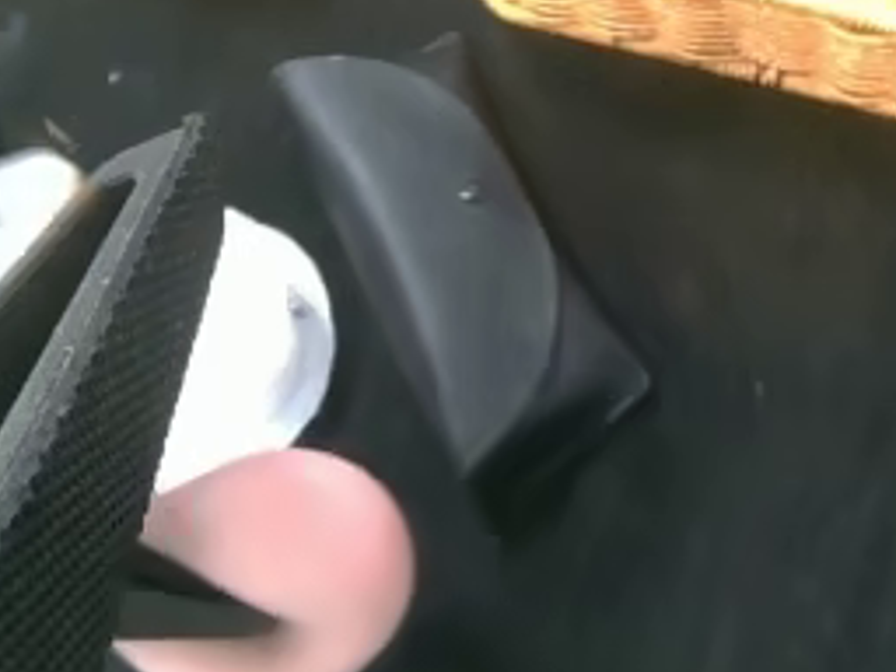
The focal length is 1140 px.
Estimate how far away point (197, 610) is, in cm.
28.4
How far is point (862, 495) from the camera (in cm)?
35.0
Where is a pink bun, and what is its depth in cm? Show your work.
Pixel: (288, 526)
Edge pixels: (166, 556), (405, 610)
Size in pixels = sqrt((405 - 166)**2 + (610 - 556)**2) = 245 px
True size ~ 6.4 cm
Distance = focal length * true size / size in pixels = 1140 * 6.4 / 245 = 29.8 cm
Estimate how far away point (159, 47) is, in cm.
48.9
